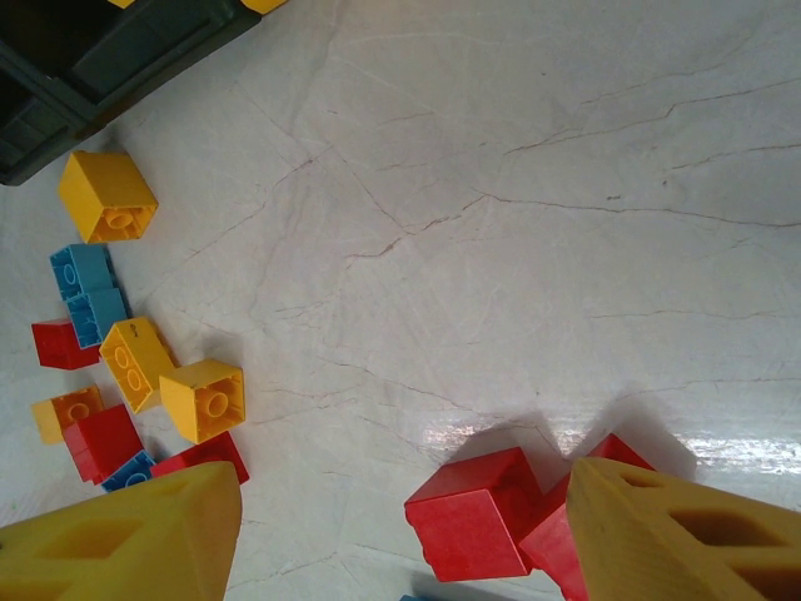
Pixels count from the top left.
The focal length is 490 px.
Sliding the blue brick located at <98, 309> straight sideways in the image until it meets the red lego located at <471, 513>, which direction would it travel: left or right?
Right.
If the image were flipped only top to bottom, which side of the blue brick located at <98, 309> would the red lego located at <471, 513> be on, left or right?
Right.
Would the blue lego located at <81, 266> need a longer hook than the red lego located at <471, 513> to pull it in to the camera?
Yes.
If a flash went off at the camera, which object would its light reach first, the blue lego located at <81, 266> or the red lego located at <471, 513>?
The red lego.
